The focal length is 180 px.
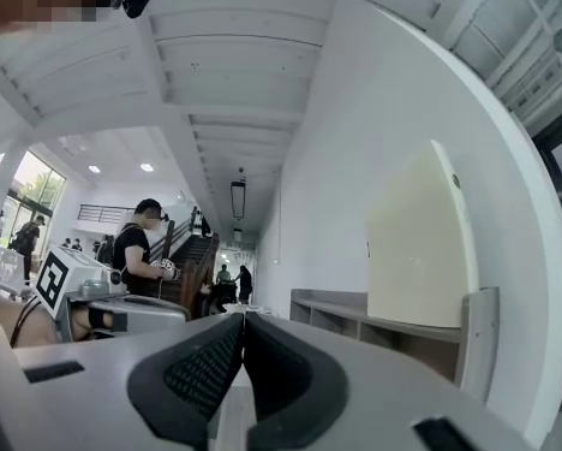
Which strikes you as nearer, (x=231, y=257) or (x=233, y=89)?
(x=233, y=89)

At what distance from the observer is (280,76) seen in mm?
1262

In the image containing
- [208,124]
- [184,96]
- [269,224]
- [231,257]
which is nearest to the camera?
[184,96]

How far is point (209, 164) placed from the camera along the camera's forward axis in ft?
7.784

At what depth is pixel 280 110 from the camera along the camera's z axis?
4.645 feet

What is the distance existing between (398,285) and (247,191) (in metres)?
2.980

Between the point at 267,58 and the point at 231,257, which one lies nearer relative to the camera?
the point at 267,58

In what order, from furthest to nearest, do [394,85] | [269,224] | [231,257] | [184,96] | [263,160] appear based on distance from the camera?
[231,257] → [269,224] → [263,160] → [184,96] → [394,85]

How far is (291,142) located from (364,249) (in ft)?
5.736

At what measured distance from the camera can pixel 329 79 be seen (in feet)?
3.136

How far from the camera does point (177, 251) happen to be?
15.408 feet

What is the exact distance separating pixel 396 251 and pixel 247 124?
1913 millimetres

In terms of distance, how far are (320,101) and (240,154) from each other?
53.55 inches

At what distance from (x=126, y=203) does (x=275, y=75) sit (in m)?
7.679

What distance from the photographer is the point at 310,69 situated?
1.203 meters

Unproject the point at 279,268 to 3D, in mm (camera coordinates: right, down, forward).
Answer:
(-14, 499, 2068)

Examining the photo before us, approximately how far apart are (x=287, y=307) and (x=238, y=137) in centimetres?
188.1

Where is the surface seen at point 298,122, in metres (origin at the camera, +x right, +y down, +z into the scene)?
(0.179, -0.920, 1.512)

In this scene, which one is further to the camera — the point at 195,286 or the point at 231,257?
the point at 231,257

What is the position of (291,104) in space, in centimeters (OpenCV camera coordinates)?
(12.7, -110.4, 149.3)

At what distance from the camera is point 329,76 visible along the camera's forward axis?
3.133 ft

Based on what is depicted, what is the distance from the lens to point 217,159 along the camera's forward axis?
7.527ft

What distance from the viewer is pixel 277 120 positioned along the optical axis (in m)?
1.760
